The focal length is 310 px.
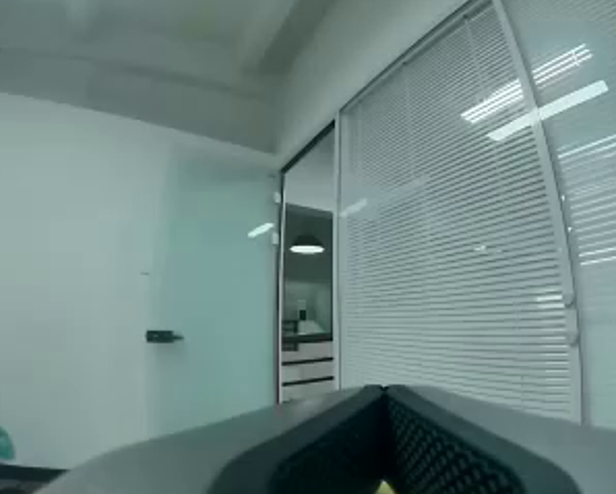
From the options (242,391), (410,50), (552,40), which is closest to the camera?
(552,40)

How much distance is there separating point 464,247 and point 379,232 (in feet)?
1.58

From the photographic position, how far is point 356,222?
62.67 inches

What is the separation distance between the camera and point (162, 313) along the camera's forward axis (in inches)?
84.41

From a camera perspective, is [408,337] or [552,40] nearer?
[552,40]

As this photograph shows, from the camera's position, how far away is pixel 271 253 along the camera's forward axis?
254.5 cm

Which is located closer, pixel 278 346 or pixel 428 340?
pixel 428 340

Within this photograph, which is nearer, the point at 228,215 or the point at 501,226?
the point at 501,226

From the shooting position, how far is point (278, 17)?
7.015 feet

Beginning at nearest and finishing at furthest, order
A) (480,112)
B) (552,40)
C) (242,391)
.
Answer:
(552,40)
(480,112)
(242,391)

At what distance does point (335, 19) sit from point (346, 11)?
14.2 centimetres

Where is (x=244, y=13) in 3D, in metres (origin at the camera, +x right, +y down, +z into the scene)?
(-0.616, -1.971, 2.280)

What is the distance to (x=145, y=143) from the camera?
2250mm

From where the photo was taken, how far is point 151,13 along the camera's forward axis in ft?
7.27

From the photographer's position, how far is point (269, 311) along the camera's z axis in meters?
2.47

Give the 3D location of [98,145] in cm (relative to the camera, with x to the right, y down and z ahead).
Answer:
(-157.4, -70.5, 209.6)

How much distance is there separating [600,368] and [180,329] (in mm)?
2306

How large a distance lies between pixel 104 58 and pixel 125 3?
0.51 metres

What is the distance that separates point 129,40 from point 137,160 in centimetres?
119.3

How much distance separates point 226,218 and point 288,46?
67.84 inches

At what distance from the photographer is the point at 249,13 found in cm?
228.5

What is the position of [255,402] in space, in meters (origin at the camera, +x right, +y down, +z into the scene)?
(-0.422, 1.174, 2.299)

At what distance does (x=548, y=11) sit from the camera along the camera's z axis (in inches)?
26.76
